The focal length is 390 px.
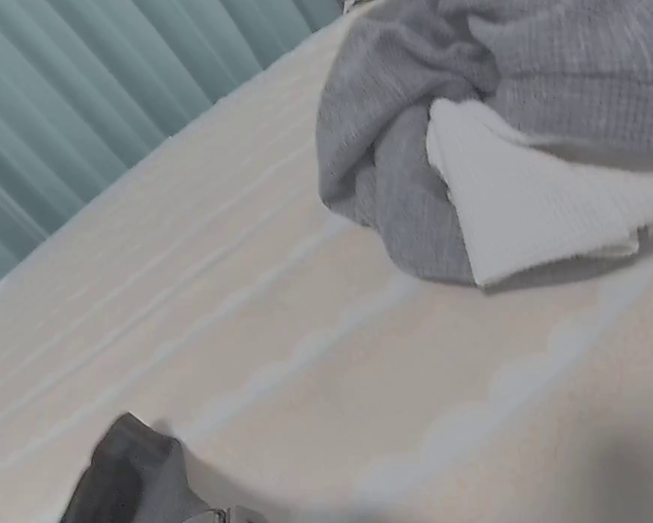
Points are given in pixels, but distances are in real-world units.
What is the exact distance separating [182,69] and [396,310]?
4.081 feet

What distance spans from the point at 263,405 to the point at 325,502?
2.26 inches

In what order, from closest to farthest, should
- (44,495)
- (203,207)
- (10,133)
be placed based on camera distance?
1. (44,495)
2. (203,207)
3. (10,133)

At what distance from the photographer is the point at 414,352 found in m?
0.159

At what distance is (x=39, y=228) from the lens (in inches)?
45.98

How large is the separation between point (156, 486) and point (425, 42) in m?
0.253

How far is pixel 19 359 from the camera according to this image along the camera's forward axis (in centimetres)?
36.4

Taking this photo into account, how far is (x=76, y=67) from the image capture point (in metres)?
1.004

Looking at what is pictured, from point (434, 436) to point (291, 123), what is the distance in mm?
413

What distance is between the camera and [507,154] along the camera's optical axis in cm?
15.1

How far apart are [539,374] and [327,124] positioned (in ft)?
0.594

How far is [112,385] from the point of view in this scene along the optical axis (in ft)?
0.765

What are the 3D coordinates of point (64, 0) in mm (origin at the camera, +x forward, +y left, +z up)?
(899, 729, 841)

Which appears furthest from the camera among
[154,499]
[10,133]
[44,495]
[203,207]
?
[10,133]

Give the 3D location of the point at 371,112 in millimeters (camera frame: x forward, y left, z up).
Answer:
(212, -26, 80)

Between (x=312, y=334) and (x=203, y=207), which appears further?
(x=203, y=207)

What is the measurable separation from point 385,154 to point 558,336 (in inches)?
4.72

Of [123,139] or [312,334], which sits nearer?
[312,334]

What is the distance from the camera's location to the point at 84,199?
1187mm

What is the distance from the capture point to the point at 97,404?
0.223 metres

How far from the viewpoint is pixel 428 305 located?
17.4 cm

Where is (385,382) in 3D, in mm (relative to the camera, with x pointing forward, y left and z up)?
(154, -25, -47)

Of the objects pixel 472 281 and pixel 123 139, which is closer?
pixel 472 281
